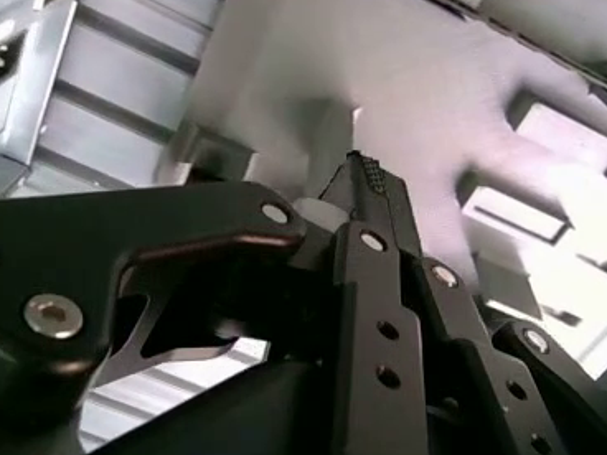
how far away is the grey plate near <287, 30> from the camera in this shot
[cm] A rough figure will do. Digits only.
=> 30
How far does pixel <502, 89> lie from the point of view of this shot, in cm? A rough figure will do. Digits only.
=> 30
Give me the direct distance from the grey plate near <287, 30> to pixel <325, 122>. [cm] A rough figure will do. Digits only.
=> 4
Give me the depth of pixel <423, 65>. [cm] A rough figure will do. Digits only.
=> 30
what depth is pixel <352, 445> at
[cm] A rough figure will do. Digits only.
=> 7
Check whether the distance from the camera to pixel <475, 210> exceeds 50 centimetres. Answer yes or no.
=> no
